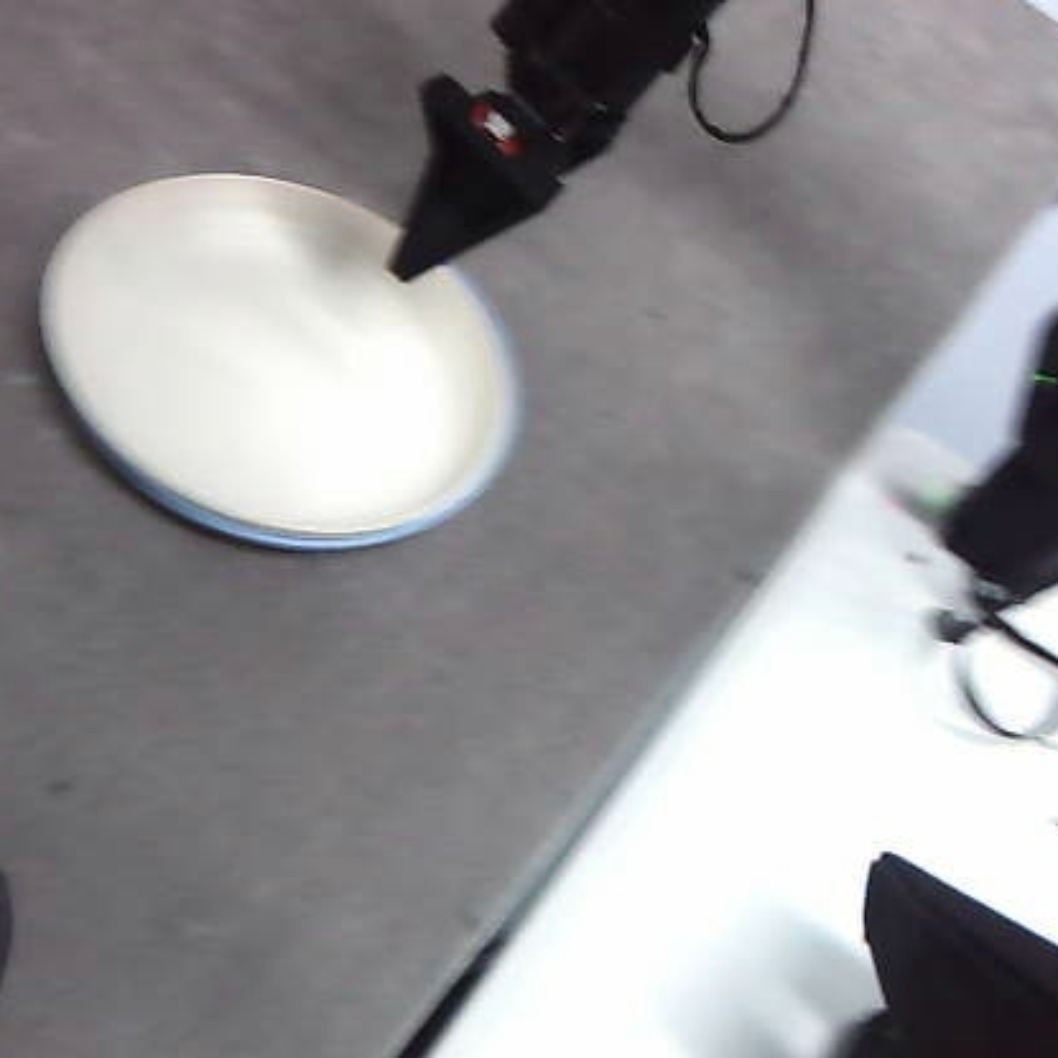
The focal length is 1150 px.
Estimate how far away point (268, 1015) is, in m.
0.404
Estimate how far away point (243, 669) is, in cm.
46.3
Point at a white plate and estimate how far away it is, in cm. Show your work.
Pixel: (276, 358)
Edge pixels: (77, 225), (470, 500)
Span in pixels = √((470 − 77)² + (500 − 225)²) = 480 px
Real span ≈ 21.7 cm
Distance from the camera = focal length × real span ÷ span in pixels = 1150 × 21.7 ÷ 480 = 52.0 cm
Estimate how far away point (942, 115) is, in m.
0.770
